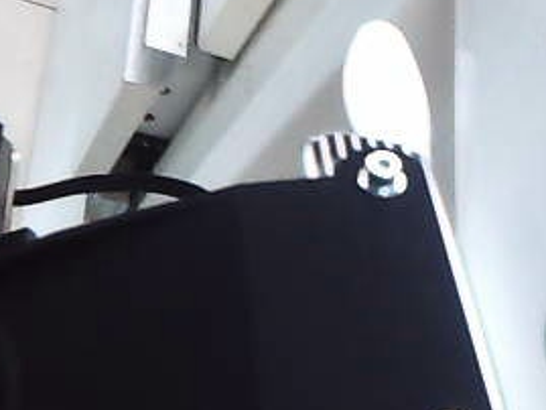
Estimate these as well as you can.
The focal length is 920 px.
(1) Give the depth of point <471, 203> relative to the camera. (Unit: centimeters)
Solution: 13.5 cm, roughly.
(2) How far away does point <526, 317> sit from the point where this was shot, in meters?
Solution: Around 0.119 m.
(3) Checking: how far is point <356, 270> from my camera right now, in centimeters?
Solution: Roughly 11.9 cm from the viewpoint.
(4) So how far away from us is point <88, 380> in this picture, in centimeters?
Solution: 12.2 cm.
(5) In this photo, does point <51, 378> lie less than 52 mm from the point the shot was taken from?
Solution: no
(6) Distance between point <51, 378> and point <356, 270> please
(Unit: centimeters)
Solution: Somewhere around 4.2 cm.
